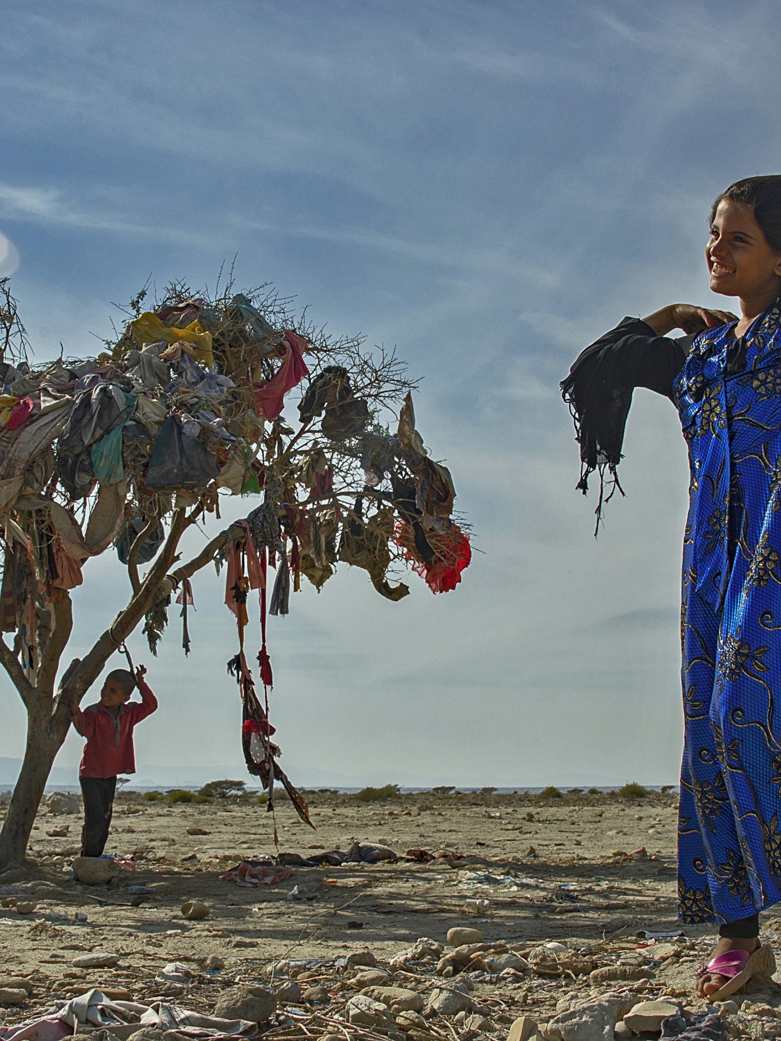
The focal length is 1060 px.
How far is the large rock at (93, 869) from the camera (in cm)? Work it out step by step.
Endpoints: (71, 867), (119, 870)
True size ~ 37.4 cm
Apparent size = sqrt((119 - 71)**2 + (870 - 867)**2) = 48 px
Depth = focal length * true size / apparent size = 1060 * 37.4 / 48 = 825.9 cm
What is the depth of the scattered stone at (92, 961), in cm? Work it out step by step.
Endpoints: (70, 961), (119, 959)
True size ~ 19.9 cm
Apparent size = sqrt((119 - 70)**2 + (961 - 959)**2) = 49 px
Depth = focal length * true size / apparent size = 1060 * 19.9 / 49 = 430.5 cm
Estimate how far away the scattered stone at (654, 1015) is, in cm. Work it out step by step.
Endpoints: (623, 1016), (677, 1012)
True size ~ 13.5 cm
Apparent size = sqrt((677 - 623)**2 + (1016 - 1012)**2) = 54 px
Depth = focal length * true size / apparent size = 1060 * 13.5 / 54 = 265.0 cm
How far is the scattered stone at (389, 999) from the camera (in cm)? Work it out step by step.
Endpoints: (360, 993), (424, 1004)
True size ~ 19.6 cm
Apparent size = sqrt((424 - 360)**2 + (1004 - 993)**2) = 65 px
Depth = focal length * true size / apparent size = 1060 * 19.6 / 65 = 319.6 cm
